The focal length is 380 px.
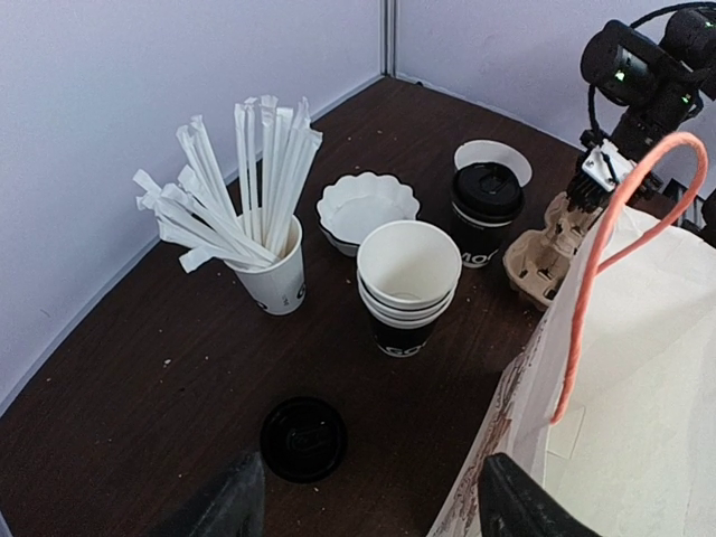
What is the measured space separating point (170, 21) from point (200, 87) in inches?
4.69

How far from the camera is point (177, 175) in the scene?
52.8 cm

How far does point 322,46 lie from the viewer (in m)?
0.64

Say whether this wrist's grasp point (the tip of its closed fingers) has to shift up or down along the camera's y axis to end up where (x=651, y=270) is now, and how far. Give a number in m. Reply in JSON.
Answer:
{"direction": "up", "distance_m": 0.059}

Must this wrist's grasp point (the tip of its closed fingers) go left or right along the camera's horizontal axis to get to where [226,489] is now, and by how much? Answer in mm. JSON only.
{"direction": "left", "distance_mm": 33}

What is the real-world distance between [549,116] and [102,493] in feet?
3.27

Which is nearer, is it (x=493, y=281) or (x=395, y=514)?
(x=395, y=514)

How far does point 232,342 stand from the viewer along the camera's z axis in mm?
428

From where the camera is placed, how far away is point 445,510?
302mm

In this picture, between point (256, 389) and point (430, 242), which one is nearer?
point (430, 242)

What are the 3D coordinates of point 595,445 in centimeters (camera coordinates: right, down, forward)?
(20.9, 15.2, 28.0)

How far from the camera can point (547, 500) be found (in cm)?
6.5

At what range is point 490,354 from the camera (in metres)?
0.41

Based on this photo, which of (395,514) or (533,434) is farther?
(395,514)

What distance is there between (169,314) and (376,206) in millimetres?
325

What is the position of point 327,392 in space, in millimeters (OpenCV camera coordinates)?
(-45, 122, 394)

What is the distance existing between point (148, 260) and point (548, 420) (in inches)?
21.96

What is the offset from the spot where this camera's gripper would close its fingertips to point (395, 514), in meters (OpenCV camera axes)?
(0.025, 0.176, 0.227)

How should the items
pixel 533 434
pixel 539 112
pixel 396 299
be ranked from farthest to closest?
1. pixel 539 112
2. pixel 396 299
3. pixel 533 434

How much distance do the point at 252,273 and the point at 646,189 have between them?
412 millimetres

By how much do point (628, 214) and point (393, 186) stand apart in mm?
378

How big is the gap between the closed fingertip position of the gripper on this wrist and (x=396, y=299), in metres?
0.21

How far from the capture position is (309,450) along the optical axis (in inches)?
13.69

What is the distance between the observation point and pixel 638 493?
17.9cm

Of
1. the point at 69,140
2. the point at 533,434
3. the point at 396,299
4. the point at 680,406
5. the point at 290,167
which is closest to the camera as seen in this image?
the point at 533,434

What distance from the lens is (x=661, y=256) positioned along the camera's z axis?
0.18 metres

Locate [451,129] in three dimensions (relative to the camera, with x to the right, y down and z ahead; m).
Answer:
(0.157, -0.285, 0.664)
